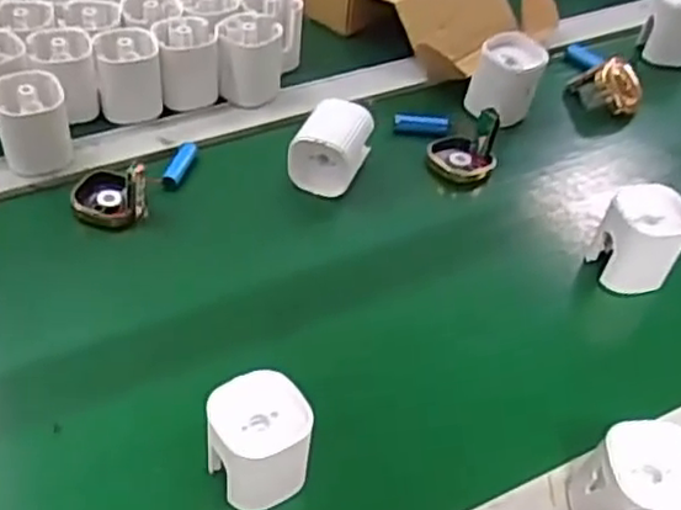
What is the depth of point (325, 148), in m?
0.653
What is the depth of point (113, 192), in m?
0.618
